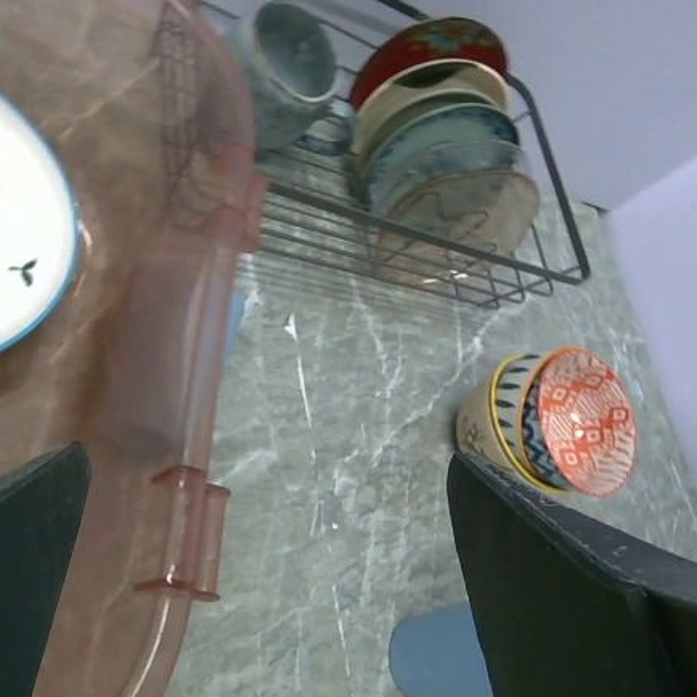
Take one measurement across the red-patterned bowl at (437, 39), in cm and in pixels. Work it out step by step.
Real span ≈ 12.5 cm
Edge pixels: (360, 71), (498, 40)
Span in pixels = sqrt((498 - 360)^2 + (71 - 40)^2) = 141 px
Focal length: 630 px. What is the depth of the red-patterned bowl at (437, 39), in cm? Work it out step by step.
Depth = focal length * real span / span in pixels = 630 * 12.5 / 141 = 55.9 cm
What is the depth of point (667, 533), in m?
0.719
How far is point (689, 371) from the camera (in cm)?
85.7
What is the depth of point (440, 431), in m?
0.568
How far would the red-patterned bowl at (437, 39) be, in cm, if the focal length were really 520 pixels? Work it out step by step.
Depth = focal length * real span / span in pixels = 520 * 12.5 / 141 = 46.1 cm
